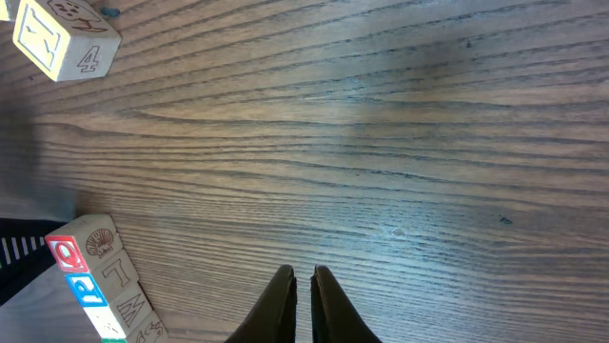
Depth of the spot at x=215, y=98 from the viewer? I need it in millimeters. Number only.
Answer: 167
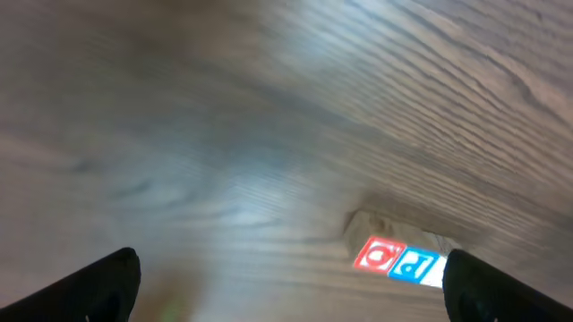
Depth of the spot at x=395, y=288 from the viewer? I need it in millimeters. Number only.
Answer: 271
